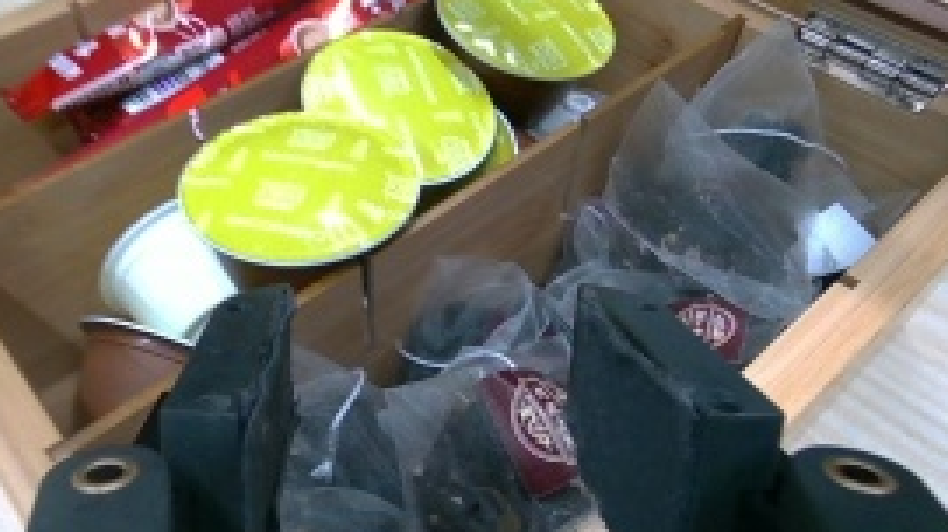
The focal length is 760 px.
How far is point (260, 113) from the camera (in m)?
0.206
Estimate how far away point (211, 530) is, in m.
0.072
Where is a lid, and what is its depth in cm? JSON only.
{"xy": [299, 190], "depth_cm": 16.5}
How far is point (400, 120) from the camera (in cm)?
19.9
